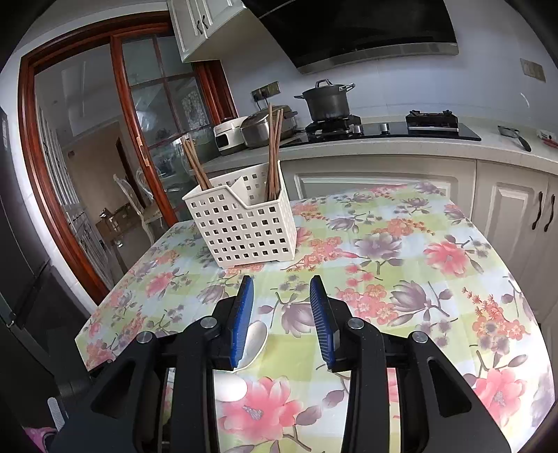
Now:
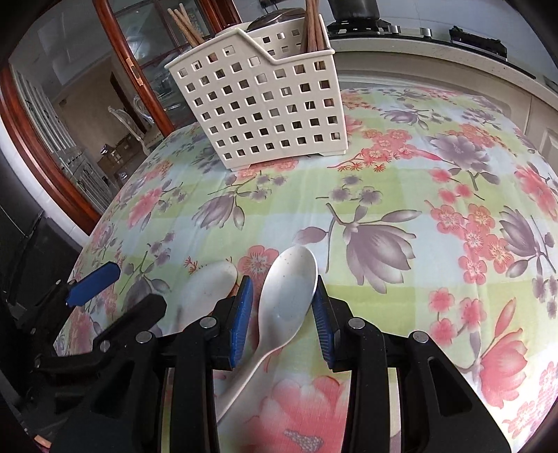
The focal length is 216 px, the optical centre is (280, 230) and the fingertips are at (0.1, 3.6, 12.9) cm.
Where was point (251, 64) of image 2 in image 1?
[234, 207]
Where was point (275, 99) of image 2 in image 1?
[248, 228]
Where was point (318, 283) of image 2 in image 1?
[265, 334]
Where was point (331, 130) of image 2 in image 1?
[282, 246]
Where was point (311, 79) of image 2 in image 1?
[268, 217]
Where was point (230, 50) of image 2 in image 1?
[221, 197]
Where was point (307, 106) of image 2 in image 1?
[267, 233]
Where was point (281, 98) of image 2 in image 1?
[251, 228]
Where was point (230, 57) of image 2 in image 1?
[221, 201]
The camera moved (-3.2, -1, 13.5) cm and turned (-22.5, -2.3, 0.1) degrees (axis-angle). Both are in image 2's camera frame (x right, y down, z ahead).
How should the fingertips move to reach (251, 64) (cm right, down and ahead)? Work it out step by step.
In image 1: (234, 207)
Lens distortion: too large to triangulate
Estimated depth ≈ 14.1 cm
Right of the camera ≈ -2.5 cm
Down from the camera ≈ -14.0 cm
Offset = (right, down, depth) − fingertips = (-2.5, -14.0, 14.1) − (0.1, 3.6, 12.9) = (-2.6, -17.6, 1.2) cm
Would closing now pinch that exact spot? no
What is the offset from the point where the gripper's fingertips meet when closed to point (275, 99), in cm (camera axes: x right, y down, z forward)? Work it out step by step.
In image 1: (248, 228)
Lens distortion: too large to triangulate
Estimated depth ≈ 16.6 cm
Right of the camera ≈ -0.4 cm
Down from the camera ≈ -11.7 cm
Offset = (right, down, depth) − fingertips = (-0.4, -11.7, 16.6) − (0.1, 3.6, 12.9) = (-0.5, -15.3, 3.7) cm
Would closing now pinch that exact spot? no
